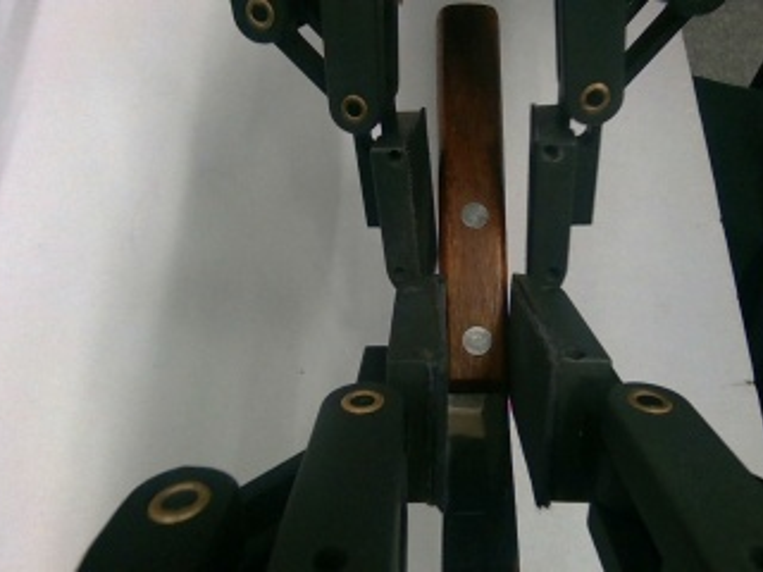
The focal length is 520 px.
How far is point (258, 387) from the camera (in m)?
0.150
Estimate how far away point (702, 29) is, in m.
0.854
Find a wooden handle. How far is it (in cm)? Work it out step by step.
Location: (473, 246)
Edges: (438, 198), (500, 196)
Size in pixels = √((500 - 438)² + (198 - 196)²) = 62 px
Physical size ≈ 1.2 cm
Distance = focal length · physical size / size in pixels = 520 · 1.2 / 62 = 10.1 cm
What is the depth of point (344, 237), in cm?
16.3
